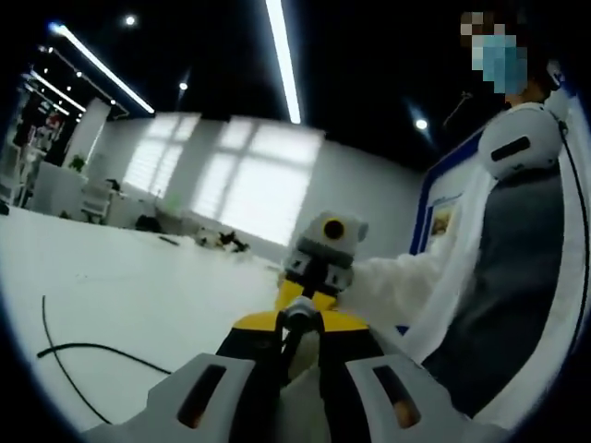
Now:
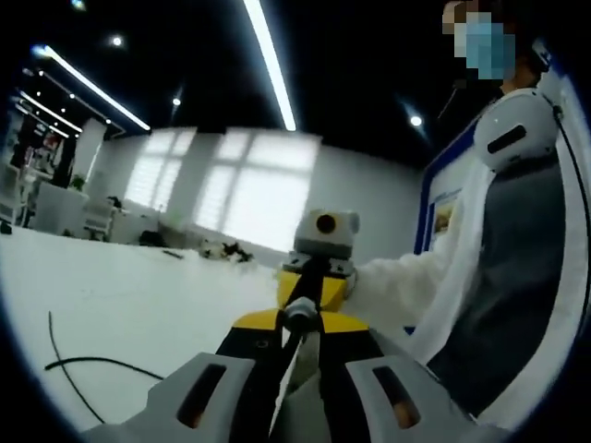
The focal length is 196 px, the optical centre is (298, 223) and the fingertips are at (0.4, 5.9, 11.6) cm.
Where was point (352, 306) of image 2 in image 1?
[348, 302]
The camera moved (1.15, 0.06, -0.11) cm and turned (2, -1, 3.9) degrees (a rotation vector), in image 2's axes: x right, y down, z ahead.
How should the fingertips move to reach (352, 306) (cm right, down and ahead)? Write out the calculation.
Same point in image 1: (348, 302)
Lens distortion: small
With the camera's turn undone = (348, 302) rotated by (-2, 1, -3.9) degrees = (358, 307)
Shift in x = 358 - 352 = 6 px, too small to triangulate
Depth ≈ 32.6 cm
Right of the camera ≈ 9.9 cm
Down from the camera ≈ 15.2 cm
From the fingertips = (right, down, depth) - fingertips = (9.9, 15.2, 32.6) - (0.4, 5.9, 11.6) = (9.5, 9.3, 21.0) cm
Would the fingertips close on that exact spot? no
